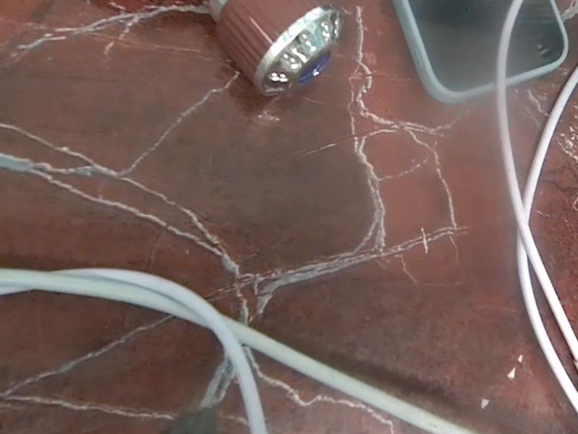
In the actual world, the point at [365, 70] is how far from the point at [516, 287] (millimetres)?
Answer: 103
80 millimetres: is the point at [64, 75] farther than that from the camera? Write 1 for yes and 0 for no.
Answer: 1
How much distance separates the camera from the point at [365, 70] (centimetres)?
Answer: 20.2
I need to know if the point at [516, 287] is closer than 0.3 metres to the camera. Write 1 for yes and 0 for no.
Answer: 1
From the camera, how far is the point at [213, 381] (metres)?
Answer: 0.185
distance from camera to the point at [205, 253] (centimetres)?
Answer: 18.8
